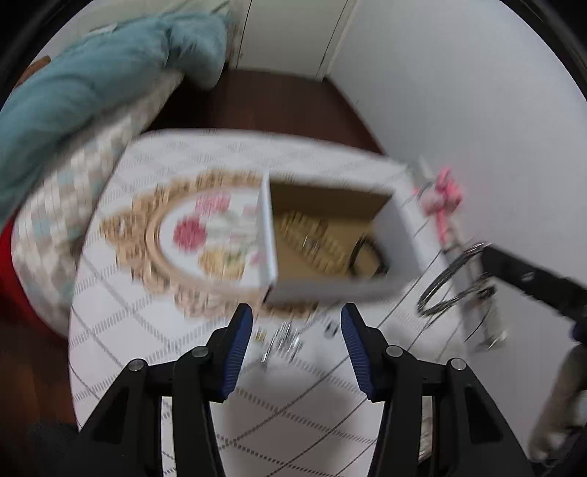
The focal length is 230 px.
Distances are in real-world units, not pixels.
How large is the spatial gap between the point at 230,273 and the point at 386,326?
0.667ft

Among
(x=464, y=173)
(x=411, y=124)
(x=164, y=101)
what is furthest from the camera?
(x=411, y=124)

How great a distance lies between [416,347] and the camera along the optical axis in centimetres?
25.7

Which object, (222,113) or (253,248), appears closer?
(253,248)

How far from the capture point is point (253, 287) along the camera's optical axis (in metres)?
0.24

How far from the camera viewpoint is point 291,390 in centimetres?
19.8

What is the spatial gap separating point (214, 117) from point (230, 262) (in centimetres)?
119.1

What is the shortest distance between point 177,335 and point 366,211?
28.5 cm

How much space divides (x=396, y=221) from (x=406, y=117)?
3.416 feet

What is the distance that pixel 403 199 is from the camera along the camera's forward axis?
0.40 m

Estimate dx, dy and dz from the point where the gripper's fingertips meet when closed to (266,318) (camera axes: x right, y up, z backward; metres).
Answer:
(-0.031, -0.038, -0.099)

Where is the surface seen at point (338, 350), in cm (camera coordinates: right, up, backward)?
(4.8, -11.3, -23.2)

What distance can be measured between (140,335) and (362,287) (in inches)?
9.43

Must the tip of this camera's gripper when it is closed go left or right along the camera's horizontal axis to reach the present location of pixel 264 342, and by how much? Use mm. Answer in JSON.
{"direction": "left", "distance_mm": 31}

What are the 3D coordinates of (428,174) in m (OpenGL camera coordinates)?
(0.564, 0.317, -0.796)

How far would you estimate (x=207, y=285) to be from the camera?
0.23 m

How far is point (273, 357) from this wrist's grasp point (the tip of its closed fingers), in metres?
0.11

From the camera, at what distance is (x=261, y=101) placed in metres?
1.27

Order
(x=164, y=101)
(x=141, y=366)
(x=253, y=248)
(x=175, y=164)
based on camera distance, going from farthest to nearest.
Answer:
(x=164, y=101)
(x=175, y=164)
(x=253, y=248)
(x=141, y=366)

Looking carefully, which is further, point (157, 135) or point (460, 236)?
point (460, 236)

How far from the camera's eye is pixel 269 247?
0.617 feet

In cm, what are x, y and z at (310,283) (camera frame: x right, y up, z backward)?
(1.3, -2.8, -18.7)

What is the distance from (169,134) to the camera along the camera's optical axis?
12.61 inches

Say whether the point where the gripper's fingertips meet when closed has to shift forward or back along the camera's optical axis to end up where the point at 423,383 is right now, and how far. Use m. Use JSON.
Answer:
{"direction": "back", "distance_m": 0.070}

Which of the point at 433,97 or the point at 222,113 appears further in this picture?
the point at 222,113

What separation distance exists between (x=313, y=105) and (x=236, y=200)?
153.7 centimetres

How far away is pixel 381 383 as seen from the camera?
0.06m
